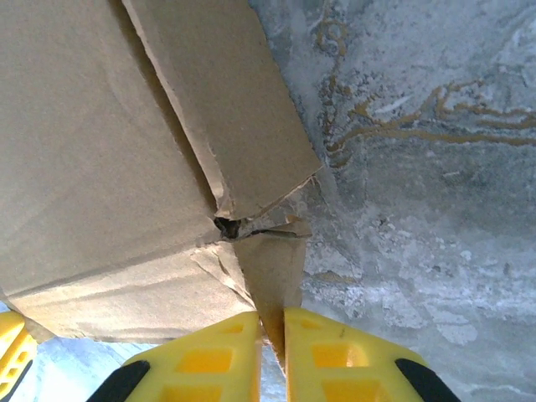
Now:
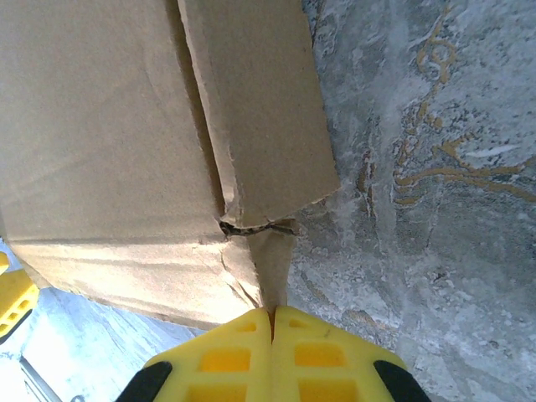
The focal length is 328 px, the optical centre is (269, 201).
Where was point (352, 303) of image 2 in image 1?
[319, 266]
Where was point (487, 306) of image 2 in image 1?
[424, 237]
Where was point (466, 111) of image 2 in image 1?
[366, 75]
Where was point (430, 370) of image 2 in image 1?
[396, 307]
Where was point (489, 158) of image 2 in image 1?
[393, 111]
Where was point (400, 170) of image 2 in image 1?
[328, 138]
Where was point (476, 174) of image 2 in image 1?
[387, 127]
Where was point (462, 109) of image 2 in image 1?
[363, 74]
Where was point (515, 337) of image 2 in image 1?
[451, 258]
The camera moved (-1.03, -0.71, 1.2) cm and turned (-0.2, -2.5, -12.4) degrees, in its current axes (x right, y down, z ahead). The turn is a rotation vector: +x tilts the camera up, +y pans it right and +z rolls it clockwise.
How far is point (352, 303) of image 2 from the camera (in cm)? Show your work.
Same point in image 1: (319, 266)
Lens distortion: small
With the camera's turn undone = (319, 266) rotated by (0.2, 2.5, 12.4) degrees = (318, 276)
Disparity in x = 318 - 352 = -34 px
Pixels from centre = 318 - 269 = 49 px
Depth = (focal length · move right - pixels from centre · move ahead) / disparity = (328 · (-1.03) - 49 · 1.2) / (-34) = (-337.84 - 58.8) / (-34) = -396.64 / (-34) = 11.7 cm
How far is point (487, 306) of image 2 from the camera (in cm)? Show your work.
Same point in image 1: (424, 237)
Lens distortion: small
With the camera's turn undone = (424, 237) rotated by (0.2, 2.5, 12.4) degrees = (430, 271)
Disparity in x = 430 - 487 = -57 px
Pixels from centre = 430 - 269 = 161 px
Depth = (focal length · move right - pixels from centre · move ahead) / disparity = (328 · (-1.03) - 161 · 1.2) / (-57) = (-337.84 - 193.2) / (-57) = -531.04 / (-57) = 9.3 cm
